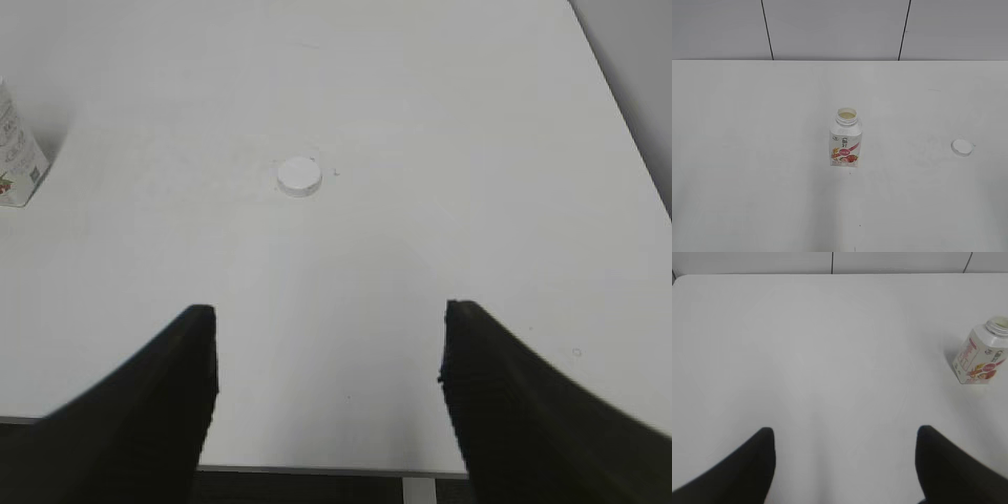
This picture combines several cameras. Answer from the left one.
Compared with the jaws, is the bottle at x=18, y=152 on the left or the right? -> left
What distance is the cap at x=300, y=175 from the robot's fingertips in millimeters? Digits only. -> 350
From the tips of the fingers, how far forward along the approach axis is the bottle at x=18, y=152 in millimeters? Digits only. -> 302
